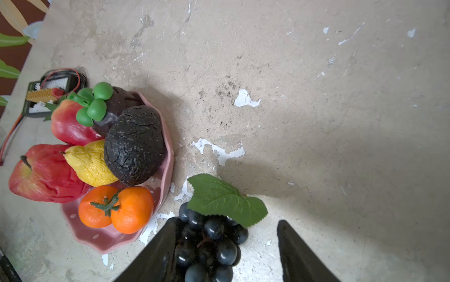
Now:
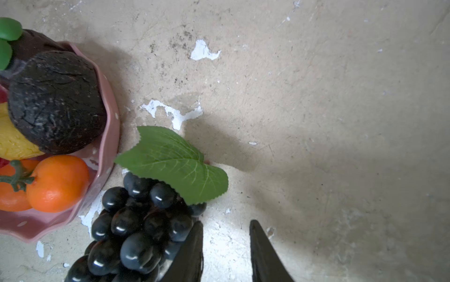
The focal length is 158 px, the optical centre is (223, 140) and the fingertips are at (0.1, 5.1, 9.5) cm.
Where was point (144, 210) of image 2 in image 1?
[197, 238]
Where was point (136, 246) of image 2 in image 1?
[197, 275]
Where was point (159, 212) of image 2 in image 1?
[210, 242]
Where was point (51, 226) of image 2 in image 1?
[120, 242]
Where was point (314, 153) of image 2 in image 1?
[350, 197]
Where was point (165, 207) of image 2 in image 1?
[217, 238]
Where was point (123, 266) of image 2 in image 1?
out of view
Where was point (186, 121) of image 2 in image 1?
[230, 159]
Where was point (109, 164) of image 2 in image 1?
[166, 192]
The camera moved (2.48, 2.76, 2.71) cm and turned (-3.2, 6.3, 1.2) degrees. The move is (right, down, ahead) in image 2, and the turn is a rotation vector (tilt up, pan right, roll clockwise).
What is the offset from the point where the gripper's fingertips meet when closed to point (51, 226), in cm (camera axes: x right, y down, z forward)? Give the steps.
Same point in image 1: (120, 242)
Lens distortion: small
Without the rotation = (120, 242) rotated by (3.2, -6.3, -1.2) degrees = (100, 240)
Parallax in x = 100 - 51 = 49 px
Pixels from centre = 100 - 223 = -123 px
Depth = (focal length * move right - pixels from centre * move ahead) / parallax = (158 * 2.48 - (-123) * 2.71) / 49 = (391.84 - (-333.33)) / 49 = 725.17 / 49 = 14.8 cm
Right of the camera: about -16.2 cm
Down from the camera: about 7.5 cm
Offset = (right, down, depth) - fingertips = (-16.2, 7.5, 14.8) - (0.1, 5.1, 9.5) = (-16.3, 2.4, 5.3) cm
Between the fingers? no
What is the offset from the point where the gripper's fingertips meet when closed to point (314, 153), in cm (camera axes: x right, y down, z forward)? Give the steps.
Same point in image 1: (350, 197)
Lens distortion: small, but non-square pixels can throw off triangulation
Estimated depth: about 12.9 cm
Right of the camera = (x - centre x) * depth / focal length = (314 - 223) * 12.9 / 158 = 7.4 cm
Down from the camera = (y - centre y) * depth / focal length = (153 - 140) * 12.9 / 158 = 1.1 cm
Offset = (right, down, depth) - fingertips = (7.4, 1.1, 12.9) - (0.1, 5.1, 9.5) = (7.3, -4.0, 3.4) cm
Between the fingers? no
